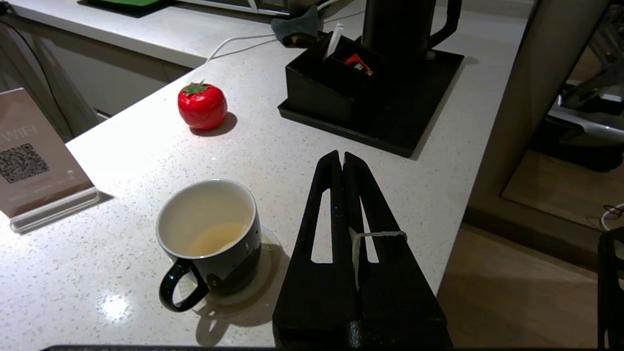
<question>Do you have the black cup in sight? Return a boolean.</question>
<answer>true</answer>
